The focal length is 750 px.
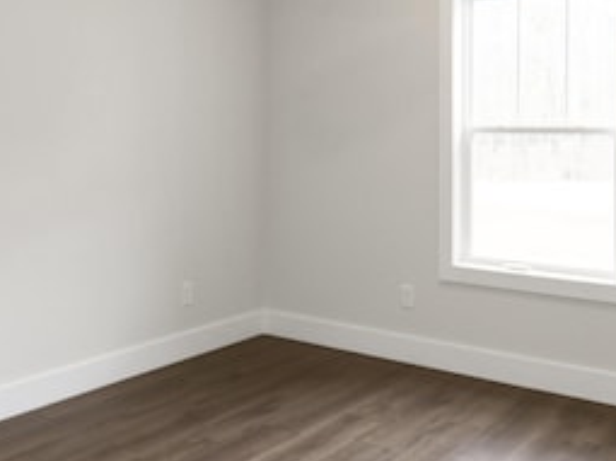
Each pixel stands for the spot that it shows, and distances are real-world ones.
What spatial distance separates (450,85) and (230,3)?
1.56 metres

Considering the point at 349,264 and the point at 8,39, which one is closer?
the point at 8,39

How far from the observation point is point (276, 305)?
16.8 feet

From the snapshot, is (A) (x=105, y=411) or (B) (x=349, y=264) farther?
(B) (x=349, y=264)

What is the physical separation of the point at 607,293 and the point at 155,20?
2.86 meters

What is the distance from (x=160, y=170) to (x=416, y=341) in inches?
69.9

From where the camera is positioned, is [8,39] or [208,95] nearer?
[8,39]

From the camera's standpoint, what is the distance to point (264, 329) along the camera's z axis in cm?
514

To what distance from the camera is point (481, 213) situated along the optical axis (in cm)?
425

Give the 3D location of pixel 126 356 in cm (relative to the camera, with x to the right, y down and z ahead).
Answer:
(-97, 67, 433)

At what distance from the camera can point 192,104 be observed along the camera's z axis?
457 centimetres

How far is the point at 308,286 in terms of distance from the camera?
4922 millimetres

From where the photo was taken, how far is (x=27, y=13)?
12.1 feet

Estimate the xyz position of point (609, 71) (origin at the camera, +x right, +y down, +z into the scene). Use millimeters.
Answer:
(1532, -805, 3636)

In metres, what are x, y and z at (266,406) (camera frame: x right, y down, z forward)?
(-0.19, 0.85, 3.86)

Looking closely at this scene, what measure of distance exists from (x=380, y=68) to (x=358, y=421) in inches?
79.0

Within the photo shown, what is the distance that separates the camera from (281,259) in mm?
5042

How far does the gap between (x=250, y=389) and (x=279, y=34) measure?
7.38 feet

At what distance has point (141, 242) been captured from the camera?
14.3ft

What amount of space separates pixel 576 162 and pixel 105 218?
251cm

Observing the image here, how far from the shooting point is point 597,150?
3.74m
